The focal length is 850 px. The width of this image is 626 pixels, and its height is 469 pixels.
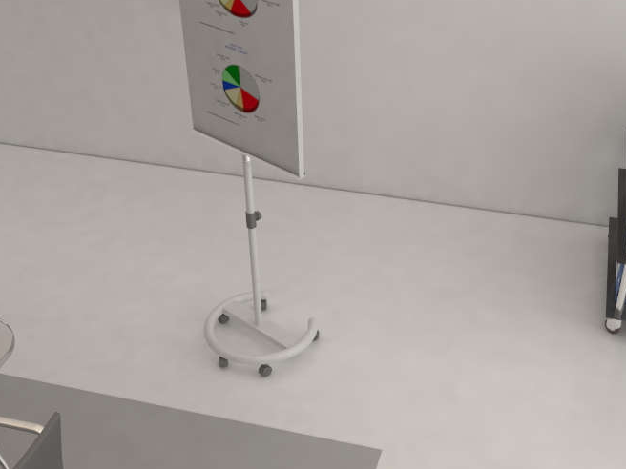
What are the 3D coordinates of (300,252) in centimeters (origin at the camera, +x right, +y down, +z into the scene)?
(-7, 10, 482)

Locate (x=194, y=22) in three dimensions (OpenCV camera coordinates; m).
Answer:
(-0.48, -0.86, 3.48)

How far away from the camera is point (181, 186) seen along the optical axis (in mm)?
5506

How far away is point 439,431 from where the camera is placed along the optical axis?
3612 mm

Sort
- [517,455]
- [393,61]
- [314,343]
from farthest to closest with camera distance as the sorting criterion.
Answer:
[393,61], [314,343], [517,455]

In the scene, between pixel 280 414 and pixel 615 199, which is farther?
pixel 615 199

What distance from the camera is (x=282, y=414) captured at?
3.73 meters

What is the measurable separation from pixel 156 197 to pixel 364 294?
1.64 meters

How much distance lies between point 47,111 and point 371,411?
131 inches

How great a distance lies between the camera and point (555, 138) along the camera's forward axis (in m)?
4.79

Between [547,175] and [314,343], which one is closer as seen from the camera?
[314,343]

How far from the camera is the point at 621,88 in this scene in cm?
453

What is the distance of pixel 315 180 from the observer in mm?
5450

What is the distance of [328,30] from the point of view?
4.89m

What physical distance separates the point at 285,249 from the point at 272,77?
1.72 m

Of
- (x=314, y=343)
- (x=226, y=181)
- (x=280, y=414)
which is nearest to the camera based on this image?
(x=280, y=414)

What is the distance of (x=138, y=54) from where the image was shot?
5.37m

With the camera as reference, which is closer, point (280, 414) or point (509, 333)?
point (280, 414)

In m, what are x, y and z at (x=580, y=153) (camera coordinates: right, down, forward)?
(1.54, -0.47, 4.80)

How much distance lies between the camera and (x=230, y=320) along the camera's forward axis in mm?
4310

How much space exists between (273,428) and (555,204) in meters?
2.35

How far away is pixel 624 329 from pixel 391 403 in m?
1.30

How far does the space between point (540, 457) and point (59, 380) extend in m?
2.18
